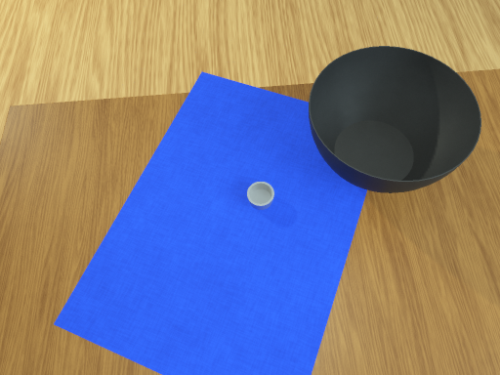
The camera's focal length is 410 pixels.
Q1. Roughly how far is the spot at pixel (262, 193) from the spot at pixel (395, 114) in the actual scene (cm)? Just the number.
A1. 20.1

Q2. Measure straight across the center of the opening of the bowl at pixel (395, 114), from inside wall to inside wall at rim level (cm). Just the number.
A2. 17.5

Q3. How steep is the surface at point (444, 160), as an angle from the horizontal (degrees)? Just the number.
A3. 64

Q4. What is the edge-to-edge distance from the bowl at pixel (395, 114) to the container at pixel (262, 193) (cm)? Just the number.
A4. 6.8

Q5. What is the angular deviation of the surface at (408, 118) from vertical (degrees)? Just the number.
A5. 36

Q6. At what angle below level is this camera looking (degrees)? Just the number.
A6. 63

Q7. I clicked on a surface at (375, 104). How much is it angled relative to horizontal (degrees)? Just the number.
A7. 55

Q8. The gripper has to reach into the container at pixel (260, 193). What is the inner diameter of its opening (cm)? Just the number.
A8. 2.7

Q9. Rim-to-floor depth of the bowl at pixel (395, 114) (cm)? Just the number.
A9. 8.9

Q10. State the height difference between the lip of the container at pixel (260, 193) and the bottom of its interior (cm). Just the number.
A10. 1.2

